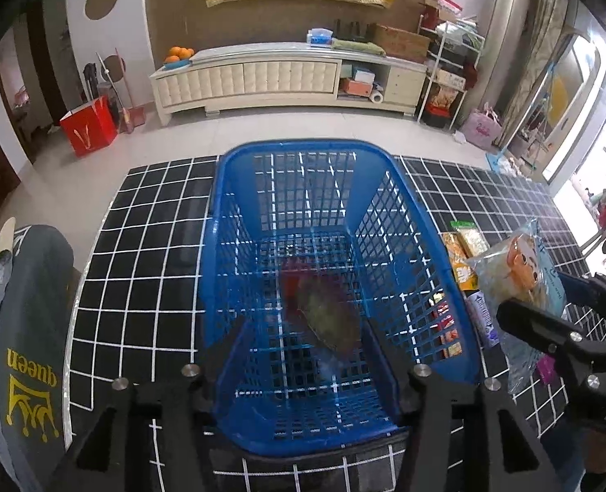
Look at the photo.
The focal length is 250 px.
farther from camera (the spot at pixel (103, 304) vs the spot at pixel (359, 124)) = the spot at pixel (359, 124)
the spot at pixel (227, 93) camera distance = 1.157m
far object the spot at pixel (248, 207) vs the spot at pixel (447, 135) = the spot at pixel (447, 135)
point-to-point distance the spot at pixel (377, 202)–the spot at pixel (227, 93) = 1.316m
